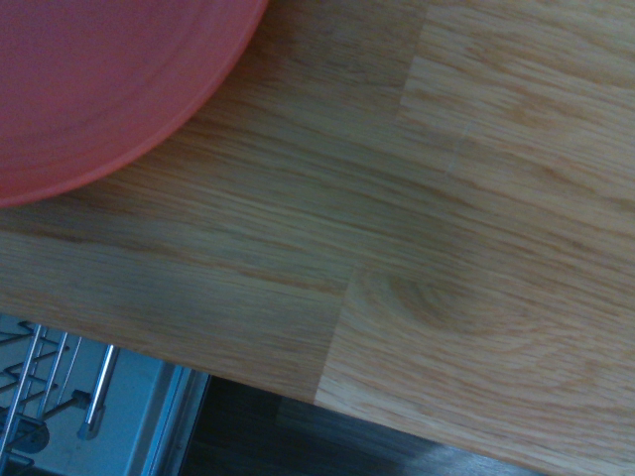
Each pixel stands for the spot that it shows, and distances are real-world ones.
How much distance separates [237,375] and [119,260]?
5.6 cm

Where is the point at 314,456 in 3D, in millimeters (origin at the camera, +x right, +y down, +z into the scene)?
(-8, 404, 1088)

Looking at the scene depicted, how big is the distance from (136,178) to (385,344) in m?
0.103

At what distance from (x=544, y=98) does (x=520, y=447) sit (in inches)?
4.71

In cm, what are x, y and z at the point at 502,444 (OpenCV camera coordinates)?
(6.2, 7.2, 20.6)

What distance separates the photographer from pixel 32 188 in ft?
0.578

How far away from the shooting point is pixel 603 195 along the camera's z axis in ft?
0.682

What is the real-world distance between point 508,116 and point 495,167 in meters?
0.018

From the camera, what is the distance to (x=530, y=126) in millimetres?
208

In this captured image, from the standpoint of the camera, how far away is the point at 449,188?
208 mm

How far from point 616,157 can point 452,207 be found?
0.192 ft

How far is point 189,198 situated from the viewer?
20.7cm

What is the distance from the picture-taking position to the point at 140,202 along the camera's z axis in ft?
0.680

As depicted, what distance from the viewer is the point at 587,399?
0.678ft

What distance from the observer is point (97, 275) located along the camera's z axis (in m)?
0.207

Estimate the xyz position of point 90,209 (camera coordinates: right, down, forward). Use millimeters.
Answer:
(-78, -8, 207)

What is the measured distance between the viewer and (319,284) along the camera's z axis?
0.207 meters

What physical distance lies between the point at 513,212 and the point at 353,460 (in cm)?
97.2
